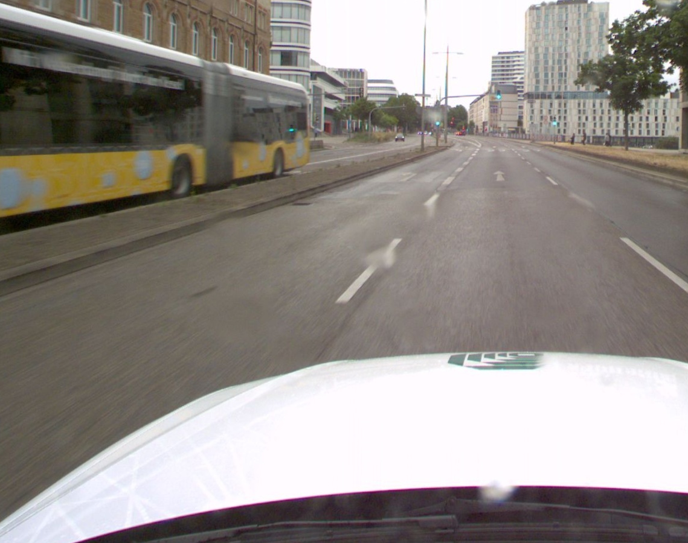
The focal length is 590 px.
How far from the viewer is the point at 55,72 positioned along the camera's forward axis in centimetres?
1014

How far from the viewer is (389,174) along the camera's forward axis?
2297 centimetres

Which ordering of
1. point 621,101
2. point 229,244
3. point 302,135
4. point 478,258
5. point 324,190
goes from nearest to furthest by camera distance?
1. point 478,258
2. point 229,244
3. point 324,190
4. point 302,135
5. point 621,101

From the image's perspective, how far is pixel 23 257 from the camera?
7.48 metres

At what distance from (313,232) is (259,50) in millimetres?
47585

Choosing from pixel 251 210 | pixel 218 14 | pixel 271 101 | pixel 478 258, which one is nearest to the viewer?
pixel 478 258

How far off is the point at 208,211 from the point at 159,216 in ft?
2.74

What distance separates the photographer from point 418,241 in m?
8.61

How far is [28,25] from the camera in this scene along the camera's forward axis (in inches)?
373

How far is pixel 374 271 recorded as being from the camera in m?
7.01

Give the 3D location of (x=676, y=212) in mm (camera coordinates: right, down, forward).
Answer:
(6165, -915, 10005)

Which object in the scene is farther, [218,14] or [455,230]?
[218,14]

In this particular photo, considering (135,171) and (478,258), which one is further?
(135,171)

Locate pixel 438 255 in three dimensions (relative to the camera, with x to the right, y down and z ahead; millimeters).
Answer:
(1190, -167, 7457)

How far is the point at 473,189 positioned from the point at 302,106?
858 cm

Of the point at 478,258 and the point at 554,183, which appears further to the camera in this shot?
the point at 554,183

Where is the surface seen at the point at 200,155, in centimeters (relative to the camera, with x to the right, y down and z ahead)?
(-325, -272, 1472)

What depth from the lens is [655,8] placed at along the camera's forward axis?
23.4 meters

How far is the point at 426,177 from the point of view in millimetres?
20479

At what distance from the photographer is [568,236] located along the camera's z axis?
27.4 feet

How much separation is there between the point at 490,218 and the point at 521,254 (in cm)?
325

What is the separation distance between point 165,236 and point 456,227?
425cm

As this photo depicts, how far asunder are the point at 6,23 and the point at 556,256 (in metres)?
8.40
